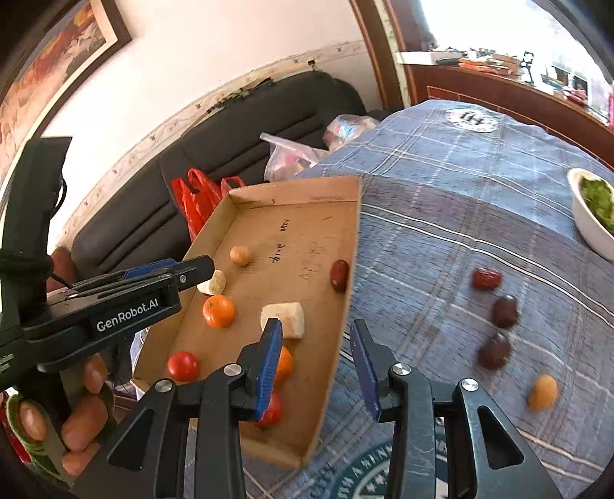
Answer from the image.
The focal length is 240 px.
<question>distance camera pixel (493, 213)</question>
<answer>206 mm.</answer>
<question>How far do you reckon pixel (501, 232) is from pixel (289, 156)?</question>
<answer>785 mm.</answer>
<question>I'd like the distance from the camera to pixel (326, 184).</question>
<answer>293 mm.</answer>
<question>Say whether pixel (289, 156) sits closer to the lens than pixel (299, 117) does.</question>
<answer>Yep.</answer>
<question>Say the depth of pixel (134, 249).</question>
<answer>941 mm.</answer>
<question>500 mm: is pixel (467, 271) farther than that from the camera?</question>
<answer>Nope.</answer>
